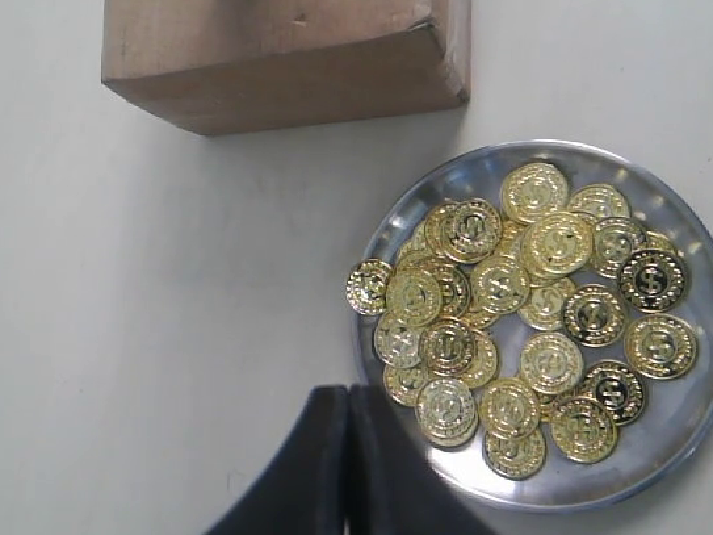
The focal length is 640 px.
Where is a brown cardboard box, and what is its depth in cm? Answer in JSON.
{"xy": [214, 53], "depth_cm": 34.2}
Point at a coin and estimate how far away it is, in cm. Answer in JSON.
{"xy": [661, 343], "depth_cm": 33.9}
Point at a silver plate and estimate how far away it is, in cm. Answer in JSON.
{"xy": [684, 405], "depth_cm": 33.0}
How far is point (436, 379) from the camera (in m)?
0.376
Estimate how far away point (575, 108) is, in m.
0.373
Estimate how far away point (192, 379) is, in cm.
44.8
